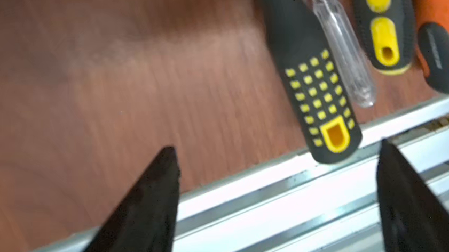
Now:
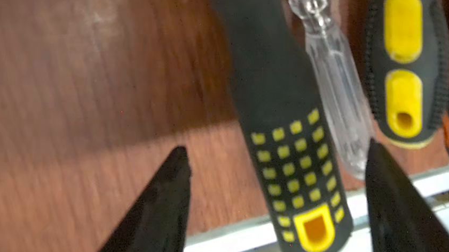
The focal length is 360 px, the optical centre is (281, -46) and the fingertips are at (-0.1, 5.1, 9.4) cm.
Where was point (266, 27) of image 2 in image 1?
out of view
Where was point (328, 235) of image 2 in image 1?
[344, 139]
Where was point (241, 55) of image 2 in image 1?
[271, 19]
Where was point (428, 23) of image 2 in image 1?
out of view
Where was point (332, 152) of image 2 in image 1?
[341, 81]
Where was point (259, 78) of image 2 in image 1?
[286, 32]
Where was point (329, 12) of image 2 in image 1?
out of view
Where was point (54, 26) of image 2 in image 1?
[146, 16]
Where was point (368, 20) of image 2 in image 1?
out of view
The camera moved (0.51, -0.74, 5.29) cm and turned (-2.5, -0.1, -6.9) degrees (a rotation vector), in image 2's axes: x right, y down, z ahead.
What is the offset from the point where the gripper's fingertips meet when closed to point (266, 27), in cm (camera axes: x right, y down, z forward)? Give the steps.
In image 1: out of view, so can't triangulate
Estimated depth ≈ 9.7 cm
Right of the camera ≈ -0.4 cm
Down from the camera ≈ 1.8 cm
From the fingertips = (right, down, depth) - fingertips = (-0.4, 1.8, 9.7) - (-0.1, 5.1, 9.4) = (-0.3, -3.3, 0.3) cm
Would the fingertips close on that exact spot? no
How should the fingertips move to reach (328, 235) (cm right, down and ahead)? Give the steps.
In image 1: (344, 139)
Lens distortion: small
Corrected for the turn = (344, 139) rotated by (2.5, 0.1, 6.9) degrees = (322, 126)
Disparity in y = 126 - 235 = -109 px
Pixels from centre = 126 - (-46) = 172 px
Depth = (focal length · move down - pixels from centre · move ahead) / disparity = (360 · (-0.74) - 172 · 5.29) / (-109) = (-266.4 - 909.88) / (-109) = -1176.28 / (-109) = 10.8 cm
Right of the camera ≈ 1.4 cm
Down from the camera ≈ 7.9 cm
From the fingertips = (right, down, depth) - fingertips = (1.4, 7.9, 10.8) - (-0.1, 5.1, 9.4) = (1.5, 2.8, 1.4) cm
Would the fingertips close on that exact spot? no
